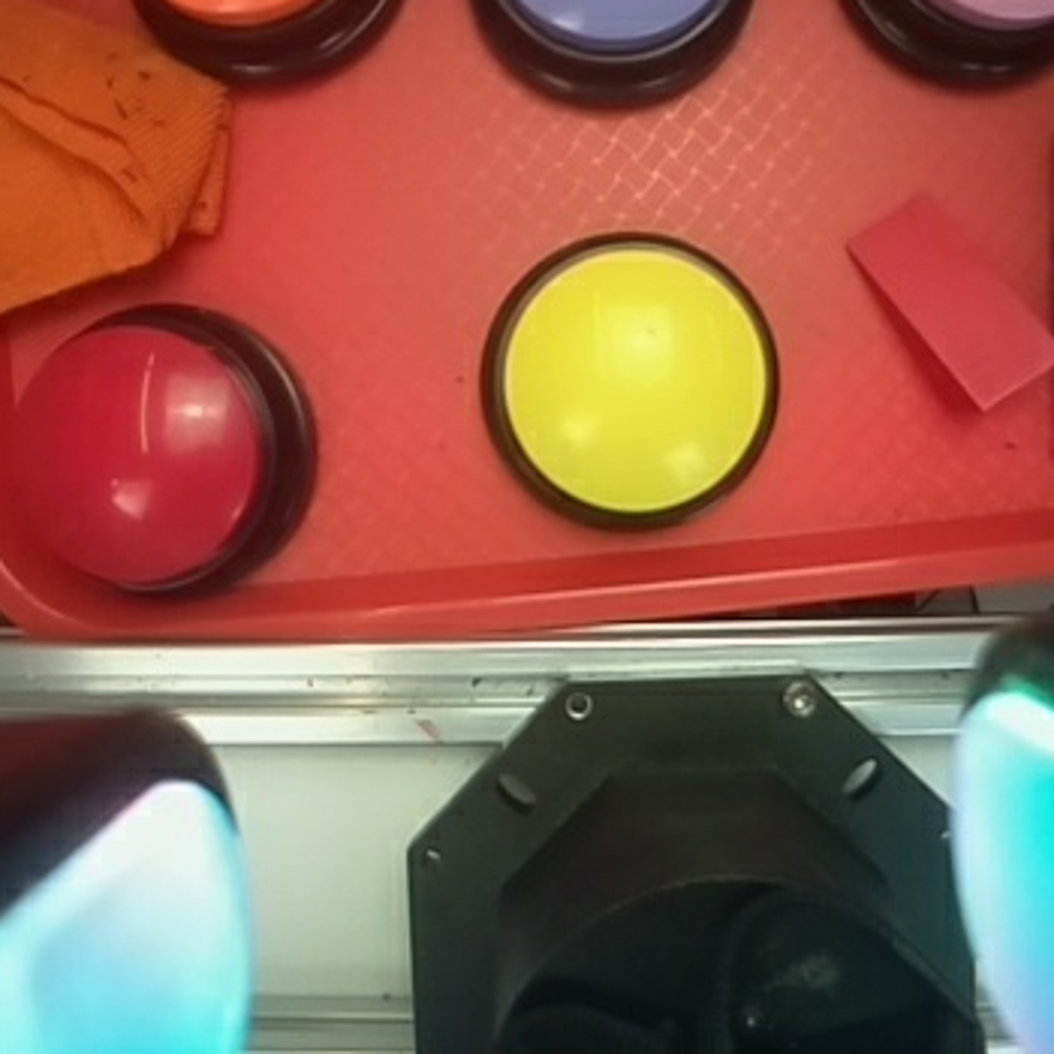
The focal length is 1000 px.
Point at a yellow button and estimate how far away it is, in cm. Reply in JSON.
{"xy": [627, 374], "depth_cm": 27.1}
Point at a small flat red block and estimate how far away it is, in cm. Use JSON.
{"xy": [959, 296], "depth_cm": 29.3}
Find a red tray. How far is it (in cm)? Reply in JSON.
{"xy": [447, 170], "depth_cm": 30.9}
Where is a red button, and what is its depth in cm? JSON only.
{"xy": [146, 456], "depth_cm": 27.6}
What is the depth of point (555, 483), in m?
0.279
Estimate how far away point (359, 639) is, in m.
0.300
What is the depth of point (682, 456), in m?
0.275
